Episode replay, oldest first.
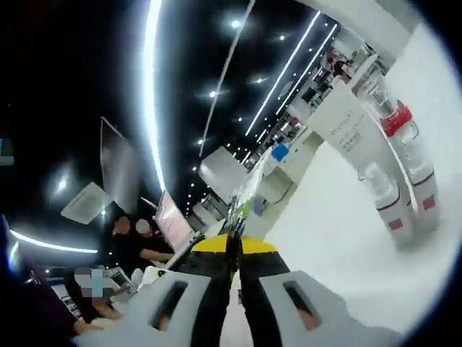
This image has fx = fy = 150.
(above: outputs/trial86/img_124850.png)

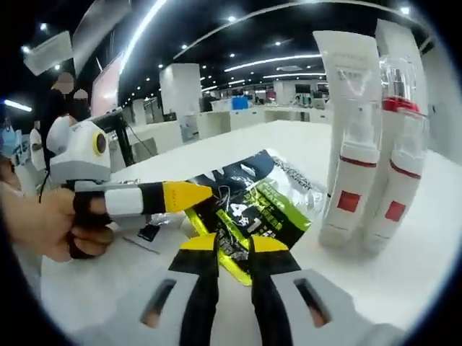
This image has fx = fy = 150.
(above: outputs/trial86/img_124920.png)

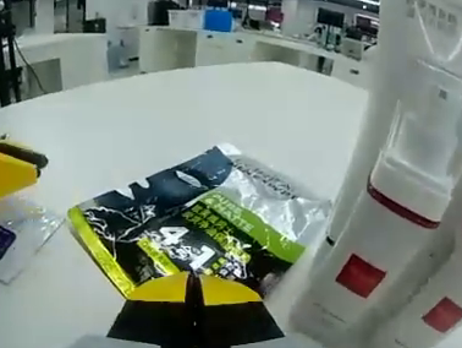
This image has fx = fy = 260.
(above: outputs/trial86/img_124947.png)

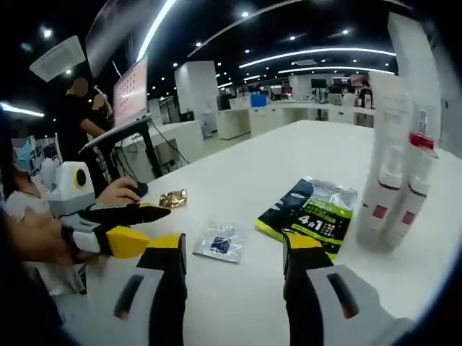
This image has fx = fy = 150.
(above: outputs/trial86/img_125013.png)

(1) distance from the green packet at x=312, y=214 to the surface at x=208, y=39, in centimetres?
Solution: Close to 420.7 cm.
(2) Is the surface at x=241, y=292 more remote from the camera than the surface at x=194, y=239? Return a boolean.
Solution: False
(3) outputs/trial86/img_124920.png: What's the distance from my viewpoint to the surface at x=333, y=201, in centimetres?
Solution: Close to 9.4 cm.
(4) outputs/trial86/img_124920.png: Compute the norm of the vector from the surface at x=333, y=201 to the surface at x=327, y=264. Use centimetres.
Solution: approx 5.8 cm
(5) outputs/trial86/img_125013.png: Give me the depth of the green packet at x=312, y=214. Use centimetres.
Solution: Roughly 19.0 cm from the viewpoint.
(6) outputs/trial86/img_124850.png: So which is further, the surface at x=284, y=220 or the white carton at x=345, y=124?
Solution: The surface at x=284, y=220, I'd say.
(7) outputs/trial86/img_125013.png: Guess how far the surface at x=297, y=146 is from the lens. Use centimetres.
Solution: Close to 46.6 cm.
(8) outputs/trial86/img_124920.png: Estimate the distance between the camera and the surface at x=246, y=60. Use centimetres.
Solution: Maybe 425.8 cm.
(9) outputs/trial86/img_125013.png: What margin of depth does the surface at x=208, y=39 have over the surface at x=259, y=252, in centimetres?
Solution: By about 255.3 cm.
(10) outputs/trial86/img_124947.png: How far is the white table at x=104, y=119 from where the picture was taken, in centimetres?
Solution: Looks like 28.3 cm.
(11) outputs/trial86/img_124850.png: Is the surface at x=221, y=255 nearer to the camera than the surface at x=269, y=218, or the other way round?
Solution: That's the surface at x=221, y=255.
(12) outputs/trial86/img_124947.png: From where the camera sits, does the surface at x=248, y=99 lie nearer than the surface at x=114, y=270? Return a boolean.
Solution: False
